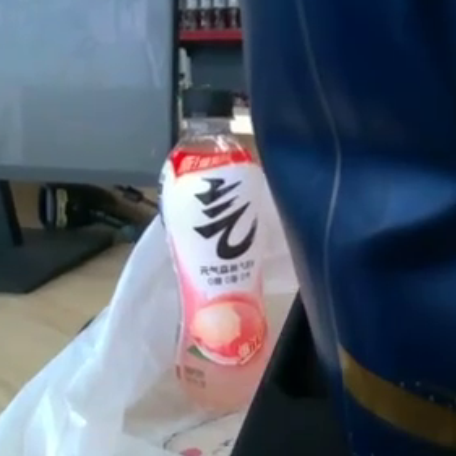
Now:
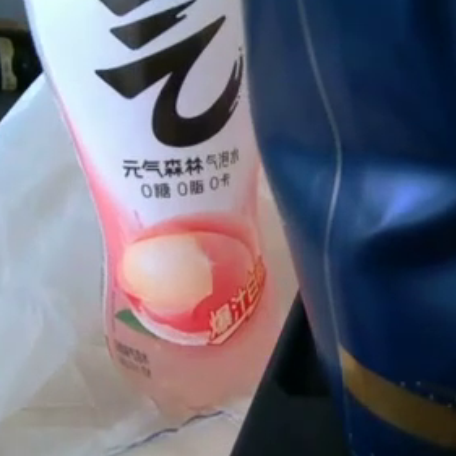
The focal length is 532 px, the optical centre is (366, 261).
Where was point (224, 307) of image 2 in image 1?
[246, 343]
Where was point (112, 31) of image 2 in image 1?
[202, 211]
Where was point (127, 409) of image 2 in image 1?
[187, 410]
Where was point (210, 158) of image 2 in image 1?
[241, 264]
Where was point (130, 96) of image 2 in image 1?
[207, 237]
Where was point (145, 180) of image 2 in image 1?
[210, 276]
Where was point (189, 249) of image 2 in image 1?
[228, 310]
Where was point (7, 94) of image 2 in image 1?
[61, 231]
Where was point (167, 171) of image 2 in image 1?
[221, 271]
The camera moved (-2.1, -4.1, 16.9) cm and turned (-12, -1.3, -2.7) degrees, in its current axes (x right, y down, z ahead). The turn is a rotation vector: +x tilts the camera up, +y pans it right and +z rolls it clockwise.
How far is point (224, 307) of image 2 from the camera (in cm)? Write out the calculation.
Match in image 1: (246, 343)
Lens distortion: small
With the camera's turn undone = (246, 343) rotated by (12, 1.3, 2.7) degrees = (259, 225)
Parallax in y = 225 − 307 = -82 px
Pixels from centre = 225 − 261 = -36 px
Depth = (focal length × move down − pixels from centre × move ahead) ÷ parallax = (532 × (-4.1) − (-36) × 16.9) ÷ (-82) = (-2181.2 − (-608.4)) ÷ (-82) = -1572.8 ÷ (-82) = 19.2 cm
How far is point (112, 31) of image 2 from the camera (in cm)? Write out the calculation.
Match in image 1: (202, 211)
Lens distortion: small
With the camera's turn undone = (202, 211) rotated by (12, 1.3, 2.7) degrees = (214, 88)
Parallax in x = 214 − 112 = 102 px
Pixels from centre = 214 − 366 = -152 px
Depth = (focal length × move right − pixels from centre × move ahead) ÷ parallax = (532 × (-2.1) − (-152) × 16.9) ÷ 102 = (-1117.2 − (-2568.8)) ÷ 102 = 1451.6 ÷ 102 = 14.2 cm
